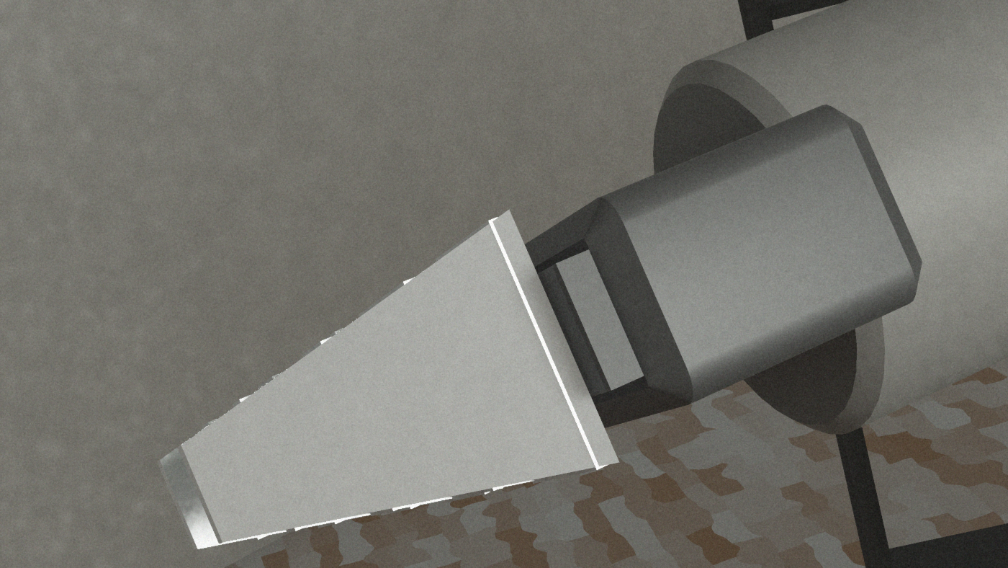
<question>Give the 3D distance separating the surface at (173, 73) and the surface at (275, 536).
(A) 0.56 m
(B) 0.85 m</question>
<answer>B</answer>
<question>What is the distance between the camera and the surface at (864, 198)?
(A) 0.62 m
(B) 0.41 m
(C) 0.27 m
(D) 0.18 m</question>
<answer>C</answer>
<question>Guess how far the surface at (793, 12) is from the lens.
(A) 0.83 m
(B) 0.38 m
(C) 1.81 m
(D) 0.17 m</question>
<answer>C</answer>
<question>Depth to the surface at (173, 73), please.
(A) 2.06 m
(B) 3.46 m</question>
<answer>B</answer>
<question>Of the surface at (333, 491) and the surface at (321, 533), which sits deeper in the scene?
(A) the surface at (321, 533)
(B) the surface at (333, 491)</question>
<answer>A</answer>
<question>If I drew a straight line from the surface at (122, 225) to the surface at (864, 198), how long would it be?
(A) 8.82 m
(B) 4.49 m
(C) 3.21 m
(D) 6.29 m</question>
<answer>C</answer>
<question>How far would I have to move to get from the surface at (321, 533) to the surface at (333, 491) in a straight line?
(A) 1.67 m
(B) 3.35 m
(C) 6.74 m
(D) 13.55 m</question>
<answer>B</answer>
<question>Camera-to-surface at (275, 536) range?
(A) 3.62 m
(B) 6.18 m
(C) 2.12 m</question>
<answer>A</answer>
